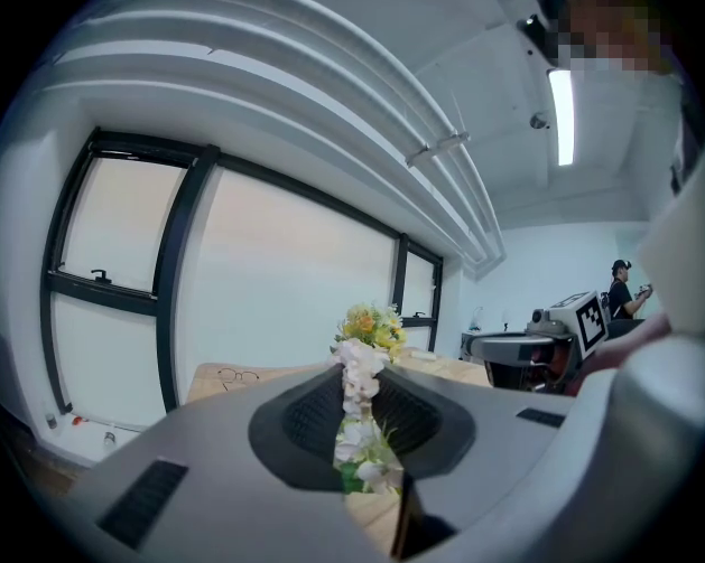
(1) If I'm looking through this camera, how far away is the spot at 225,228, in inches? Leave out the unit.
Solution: 31.6
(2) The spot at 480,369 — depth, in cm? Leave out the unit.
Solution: 78.8
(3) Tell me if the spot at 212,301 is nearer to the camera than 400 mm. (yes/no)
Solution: no
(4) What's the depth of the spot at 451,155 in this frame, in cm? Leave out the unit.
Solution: 81.4
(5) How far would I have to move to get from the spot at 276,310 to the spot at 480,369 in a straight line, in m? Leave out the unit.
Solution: 1.285
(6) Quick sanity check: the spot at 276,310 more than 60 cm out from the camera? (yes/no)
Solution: yes
